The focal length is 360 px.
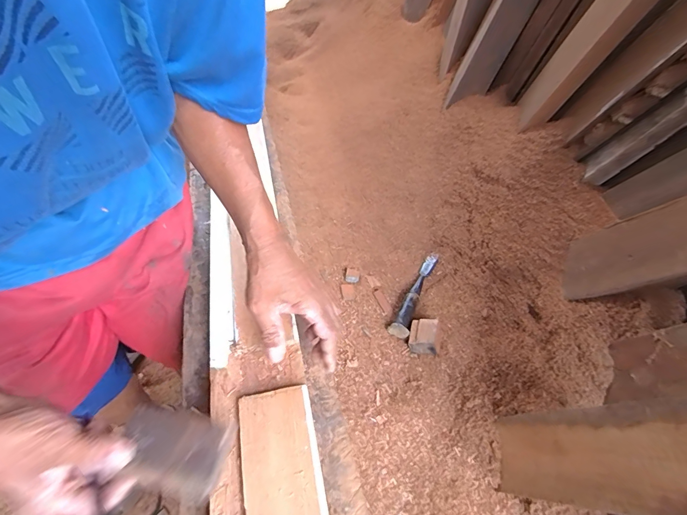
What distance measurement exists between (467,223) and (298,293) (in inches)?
21.99

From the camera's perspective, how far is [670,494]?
0.34 m

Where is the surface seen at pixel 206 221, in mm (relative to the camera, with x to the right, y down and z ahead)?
(-241, -64, 638)

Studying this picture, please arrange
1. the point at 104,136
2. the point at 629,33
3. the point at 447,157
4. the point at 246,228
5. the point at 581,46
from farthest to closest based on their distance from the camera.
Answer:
the point at 447,157 → the point at 581,46 → the point at 629,33 → the point at 246,228 → the point at 104,136

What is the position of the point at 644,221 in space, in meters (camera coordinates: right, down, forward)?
(0.457, -0.055, 0.550)

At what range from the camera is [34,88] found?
201mm

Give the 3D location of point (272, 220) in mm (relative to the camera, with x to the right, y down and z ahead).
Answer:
(-78, -41, 396)

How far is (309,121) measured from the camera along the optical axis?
1.16 meters

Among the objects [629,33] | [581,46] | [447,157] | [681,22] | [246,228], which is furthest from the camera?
[447,157]

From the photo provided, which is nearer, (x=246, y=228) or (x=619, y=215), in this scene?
(x=246, y=228)

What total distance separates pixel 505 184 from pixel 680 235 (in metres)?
0.32

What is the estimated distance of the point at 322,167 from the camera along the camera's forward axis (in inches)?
42.09

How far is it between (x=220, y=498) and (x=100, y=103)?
339mm

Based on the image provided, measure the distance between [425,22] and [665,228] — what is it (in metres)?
0.94

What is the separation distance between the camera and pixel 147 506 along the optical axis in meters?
0.84

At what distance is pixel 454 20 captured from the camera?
0.95 m

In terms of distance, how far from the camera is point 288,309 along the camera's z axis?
0.39 meters

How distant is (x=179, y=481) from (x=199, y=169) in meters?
0.31

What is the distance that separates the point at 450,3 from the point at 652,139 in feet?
2.41

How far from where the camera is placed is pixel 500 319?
2.366 ft

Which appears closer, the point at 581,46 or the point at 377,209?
the point at 581,46

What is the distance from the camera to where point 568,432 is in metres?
0.46
